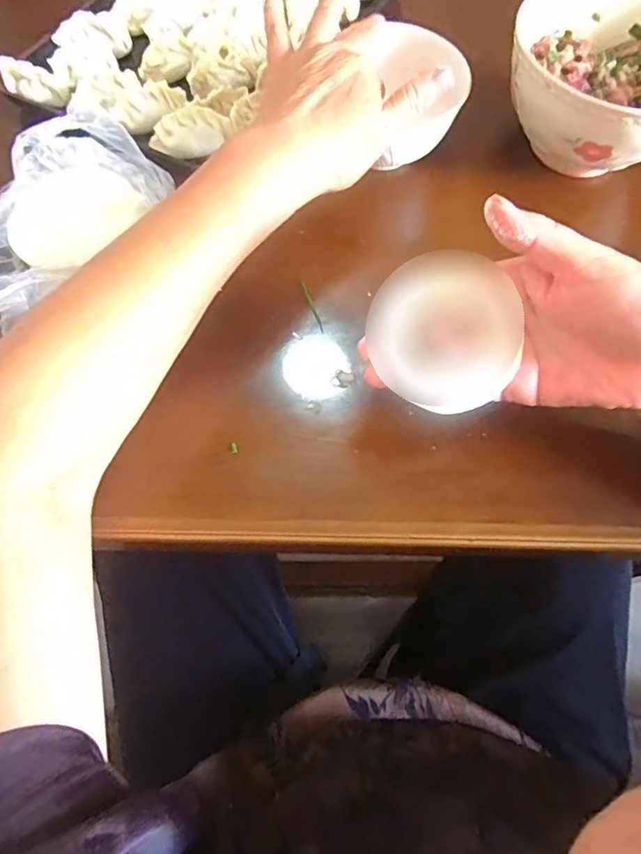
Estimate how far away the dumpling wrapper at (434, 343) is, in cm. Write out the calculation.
Opposite edges: (444, 251), (444, 415)
Real size ~ 8.5 cm
Size in pixels = 415 - 251 = 164 px
Focal length ~ 530 px
Distance = focal length * real size / size in pixels = 530 * 8.5 / 164 = 27.5 cm
